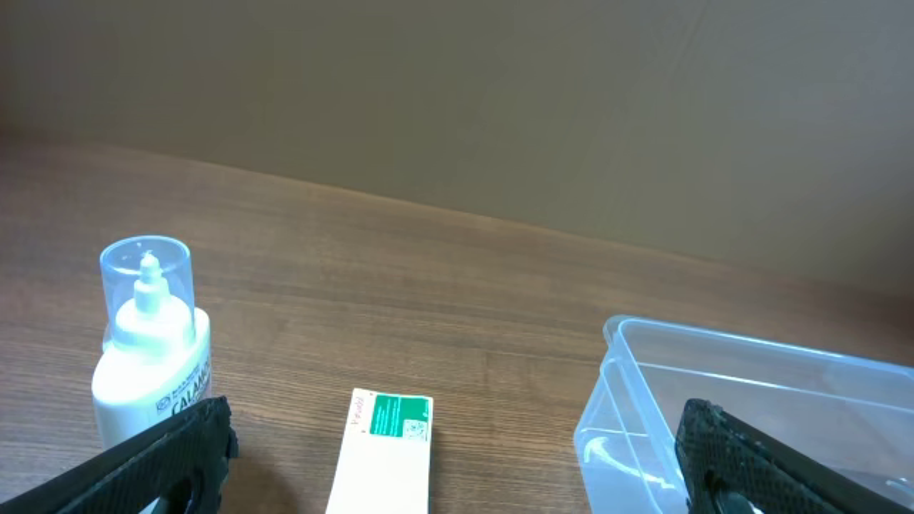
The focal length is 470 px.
- From the tips of the fingers, how far is it to the bottle at pixel (150, 379)? No need to be exact.
- approximately 15 cm
- What distance is the container at pixel (826, 400) from the robot's fingertips? No need to be exact.
- approximately 35 cm
